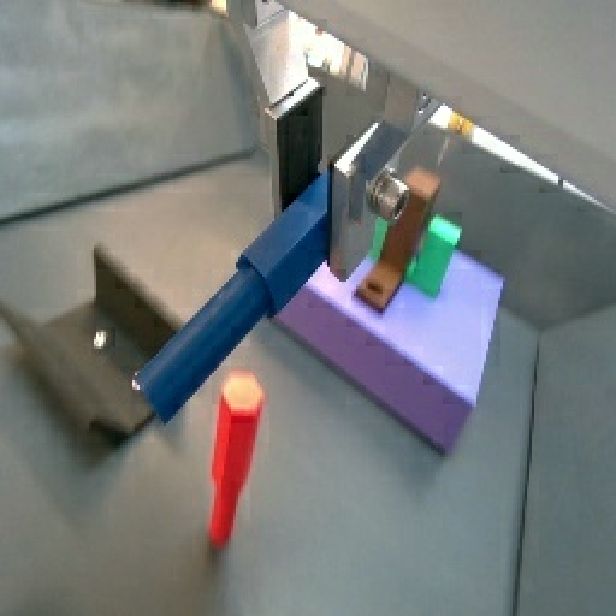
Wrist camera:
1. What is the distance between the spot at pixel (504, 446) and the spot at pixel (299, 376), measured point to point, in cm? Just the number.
21
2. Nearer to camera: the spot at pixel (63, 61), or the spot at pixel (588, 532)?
spot at pixel (588, 532)
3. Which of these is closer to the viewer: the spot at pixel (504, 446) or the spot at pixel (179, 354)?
spot at pixel (179, 354)
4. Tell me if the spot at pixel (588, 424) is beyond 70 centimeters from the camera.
No.
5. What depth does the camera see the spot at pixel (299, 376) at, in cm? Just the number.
37
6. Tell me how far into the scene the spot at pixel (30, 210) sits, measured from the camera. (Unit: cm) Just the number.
42
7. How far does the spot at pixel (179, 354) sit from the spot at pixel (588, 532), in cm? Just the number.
31
